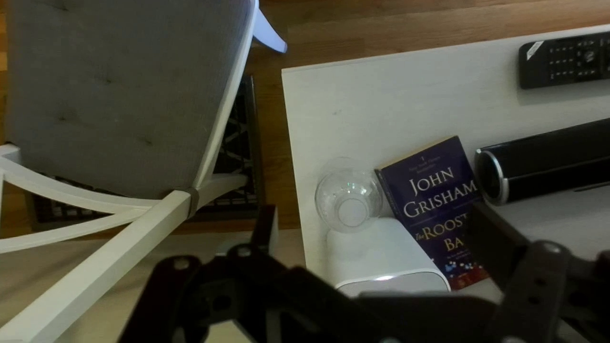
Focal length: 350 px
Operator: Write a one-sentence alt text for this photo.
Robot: A white tabletop beside a cushioned white chair holds a John Grisham book, a clear glass, a black cylindrical object and a remote control.
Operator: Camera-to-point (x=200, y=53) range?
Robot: 612 mm.
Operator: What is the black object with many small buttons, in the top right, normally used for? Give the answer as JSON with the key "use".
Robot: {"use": "controlling a TV or other device from a distance"}
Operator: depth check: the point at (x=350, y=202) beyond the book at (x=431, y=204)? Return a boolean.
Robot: False
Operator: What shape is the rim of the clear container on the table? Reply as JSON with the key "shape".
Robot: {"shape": "round"}
